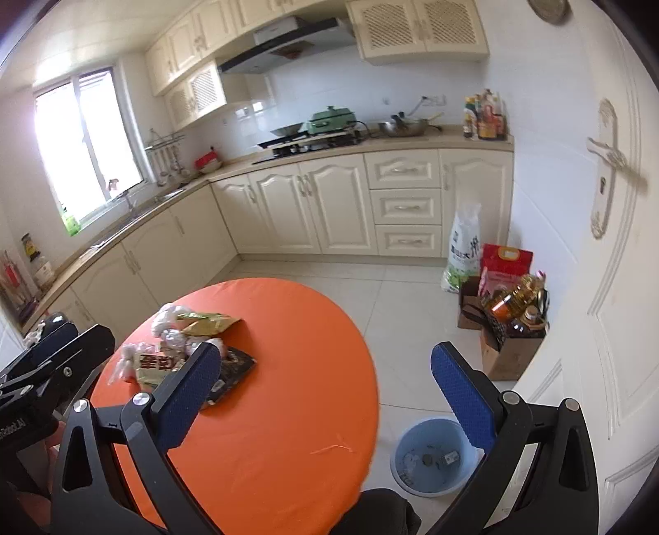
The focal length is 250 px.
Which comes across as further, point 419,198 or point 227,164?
point 227,164

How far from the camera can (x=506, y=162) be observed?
911 mm

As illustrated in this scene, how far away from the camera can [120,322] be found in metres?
1.101

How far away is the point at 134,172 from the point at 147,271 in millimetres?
1037

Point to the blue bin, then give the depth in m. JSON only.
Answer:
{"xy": [431, 461], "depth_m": 0.593}

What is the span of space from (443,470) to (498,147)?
134.3cm

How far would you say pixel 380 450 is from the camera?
0.713 m

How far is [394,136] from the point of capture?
1.227 m

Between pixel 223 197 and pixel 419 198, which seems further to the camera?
pixel 223 197

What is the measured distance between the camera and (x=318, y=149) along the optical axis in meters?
1.341

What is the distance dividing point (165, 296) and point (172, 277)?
13.8 cm

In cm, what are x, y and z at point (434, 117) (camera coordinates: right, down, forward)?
(68.0, -94.4, 124.4)

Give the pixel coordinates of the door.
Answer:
(597, 288)

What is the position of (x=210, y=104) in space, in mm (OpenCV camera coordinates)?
(-872, -1283, 1513)

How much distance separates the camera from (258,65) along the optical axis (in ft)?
4.155

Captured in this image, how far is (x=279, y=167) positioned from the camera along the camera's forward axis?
140.4 cm

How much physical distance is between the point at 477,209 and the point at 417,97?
92.5 cm

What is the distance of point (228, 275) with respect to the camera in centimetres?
190.4

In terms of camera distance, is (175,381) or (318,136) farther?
(318,136)
